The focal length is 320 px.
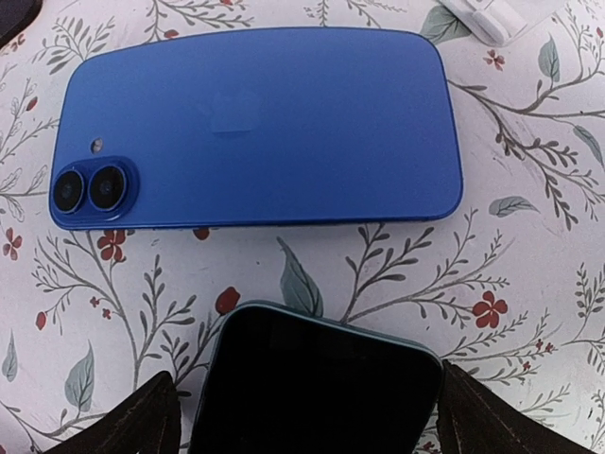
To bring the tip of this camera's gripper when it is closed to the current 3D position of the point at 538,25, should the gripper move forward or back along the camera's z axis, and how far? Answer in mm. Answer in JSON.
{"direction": "forward", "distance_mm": 18}

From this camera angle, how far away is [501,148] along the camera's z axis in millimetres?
104

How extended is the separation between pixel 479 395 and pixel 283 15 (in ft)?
0.474

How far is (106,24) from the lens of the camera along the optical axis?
0.109 m

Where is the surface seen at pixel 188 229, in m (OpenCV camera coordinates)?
(-0.037, 0.001, 0.100)

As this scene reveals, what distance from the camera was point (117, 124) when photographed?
9.6 centimetres

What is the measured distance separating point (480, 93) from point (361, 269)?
0.084 meters

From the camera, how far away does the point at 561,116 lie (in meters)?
0.107

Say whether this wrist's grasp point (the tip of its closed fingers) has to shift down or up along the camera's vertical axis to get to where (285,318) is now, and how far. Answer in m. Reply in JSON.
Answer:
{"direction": "up", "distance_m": 0.024}

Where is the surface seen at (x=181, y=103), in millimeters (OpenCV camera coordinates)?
(-41, -40, 97)

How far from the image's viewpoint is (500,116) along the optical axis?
106 mm

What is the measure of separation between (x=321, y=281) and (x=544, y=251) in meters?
0.088

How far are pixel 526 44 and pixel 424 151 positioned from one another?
90 millimetres

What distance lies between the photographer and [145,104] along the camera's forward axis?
0.097m

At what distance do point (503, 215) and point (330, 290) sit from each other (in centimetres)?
6.9

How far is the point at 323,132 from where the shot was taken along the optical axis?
9.7 cm

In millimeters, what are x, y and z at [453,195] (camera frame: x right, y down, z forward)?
(48, -9, 95)

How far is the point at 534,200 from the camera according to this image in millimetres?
103

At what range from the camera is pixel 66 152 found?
9.5cm

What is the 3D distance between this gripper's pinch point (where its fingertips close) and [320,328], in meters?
0.021

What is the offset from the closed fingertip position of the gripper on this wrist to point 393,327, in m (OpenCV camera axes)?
(0.028, -0.019, 0.004)
